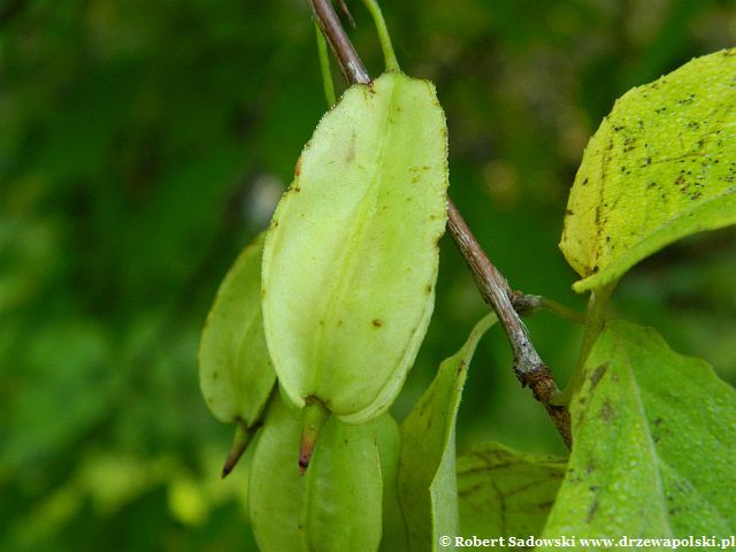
What's the camera's distance to the inflated seed pod at <359, 248>? No need to be exact. Tell me briefly.

Depth: 15 centimeters.

dist the pointed tip of capsule at <311, 430> to the inflated seed pod at <359, 248>? No need to be exact. Tell me briefly.

Roughly 2 centimeters in a straight line.

I'd like the distance from the camera to the pointed tip of capsule at <311, 430>. No need to be exact. Tell me briefly.

Somewhere near 15 centimeters.

Estimate depth: the surface at <615, 334>. No need to be exact. Tell me briefly.

It's roughly 15 centimeters from the lens.

Less than 6 centimeters from the camera: is that where the surface at <400, 252> is?

No.

From the camera, how far is the surface at <397, 300>? No need to be exact. Tell me briefly.

It's 15 centimeters away.

Need depth of the surface at <368, 332> from the camera. No need to be exact. Tell me briefly.

15 centimeters or so.

